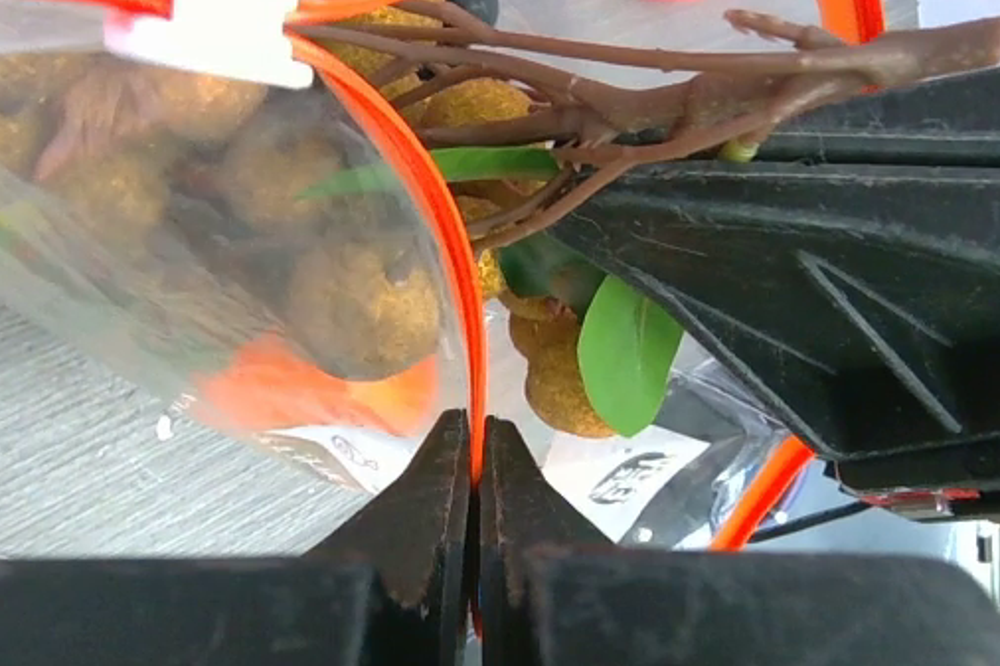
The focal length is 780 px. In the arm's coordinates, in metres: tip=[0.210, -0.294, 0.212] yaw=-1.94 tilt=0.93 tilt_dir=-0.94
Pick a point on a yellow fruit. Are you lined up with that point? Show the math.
Yellow fruit: pixel (558, 402)
Spot straight below the gripper: (186, 324)
Gap right in the picture ≈ 0.014 m
Gap up in the picture ≈ 0.006 m (measured in the arm's xy plane; from this camera angle, the point appears below the landing spot)
Picture right, in the arm's axes = (cos(yaw), sin(yaw)) = (cos(-1.94), sin(-1.94)) = (-0.361, -0.933)
Picture up, in the arm's axes = (-sin(yaw), cos(yaw)) = (0.933, -0.361)
Move = gap right × picture right + gap up × picture up = 0.014 × (-0.361, -0.933) + 0.006 × (0.933, -0.361) = (0.001, -0.015) m
Goal = tip + move = (0.210, -0.294) + (0.001, -0.015) = (0.211, -0.309) m
Distance to move = √(0.001² + (-0.015)²) = 0.015 m
Lined up (within 0.02 m)? 0.015 < 0.02, so yes
